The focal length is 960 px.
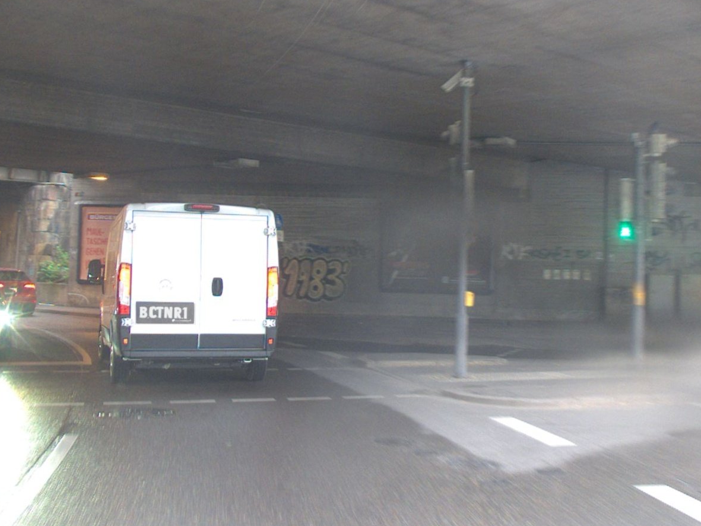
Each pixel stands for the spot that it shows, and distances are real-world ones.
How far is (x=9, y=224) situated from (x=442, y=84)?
93.0 ft

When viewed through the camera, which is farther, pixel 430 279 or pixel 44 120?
pixel 430 279

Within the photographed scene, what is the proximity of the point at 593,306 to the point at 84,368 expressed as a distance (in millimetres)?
20191

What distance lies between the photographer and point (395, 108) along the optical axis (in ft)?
59.4

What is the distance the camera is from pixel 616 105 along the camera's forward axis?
54.9ft

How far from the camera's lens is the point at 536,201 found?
103 feet

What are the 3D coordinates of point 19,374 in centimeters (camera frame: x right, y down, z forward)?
(-455, 146, 1330)

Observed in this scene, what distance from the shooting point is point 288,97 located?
17.2m

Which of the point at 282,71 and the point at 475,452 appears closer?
the point at 475,452

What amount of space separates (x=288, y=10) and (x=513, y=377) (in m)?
5.63

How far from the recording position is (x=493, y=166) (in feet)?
99.8

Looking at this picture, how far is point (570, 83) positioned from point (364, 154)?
41.2ft

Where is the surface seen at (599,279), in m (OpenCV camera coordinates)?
(8.02, 0.53, 30.73)

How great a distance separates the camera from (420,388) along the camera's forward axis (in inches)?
477

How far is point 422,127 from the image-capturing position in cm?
2056

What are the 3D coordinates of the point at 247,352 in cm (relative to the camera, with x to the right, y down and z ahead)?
(-124, 103, 1163)

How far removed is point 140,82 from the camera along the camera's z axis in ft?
53.8

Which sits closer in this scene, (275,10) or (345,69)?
(275,10)

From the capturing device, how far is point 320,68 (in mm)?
14463

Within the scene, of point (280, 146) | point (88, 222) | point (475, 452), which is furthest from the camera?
point (88, 222)

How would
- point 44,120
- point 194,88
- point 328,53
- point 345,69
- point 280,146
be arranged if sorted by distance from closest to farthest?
point 328,53 < point 345,69 < point 194,88 < point 44,120 < point 280,146

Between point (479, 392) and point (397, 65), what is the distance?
526cm

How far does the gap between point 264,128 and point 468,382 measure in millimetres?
13505
